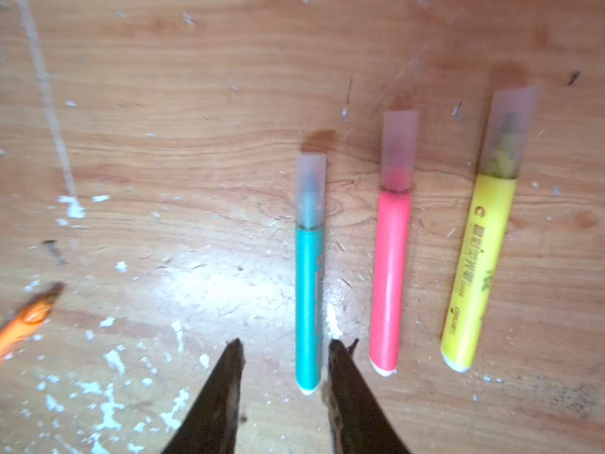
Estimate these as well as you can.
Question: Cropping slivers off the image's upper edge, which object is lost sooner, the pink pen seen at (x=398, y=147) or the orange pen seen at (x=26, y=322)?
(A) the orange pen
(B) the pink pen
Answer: B

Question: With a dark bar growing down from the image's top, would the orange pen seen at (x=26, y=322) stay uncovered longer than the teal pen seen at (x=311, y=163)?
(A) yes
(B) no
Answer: A

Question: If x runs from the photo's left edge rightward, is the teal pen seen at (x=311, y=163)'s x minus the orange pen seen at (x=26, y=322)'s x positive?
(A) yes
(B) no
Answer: A

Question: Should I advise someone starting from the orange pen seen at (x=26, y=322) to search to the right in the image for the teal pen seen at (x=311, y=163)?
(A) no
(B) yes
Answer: B

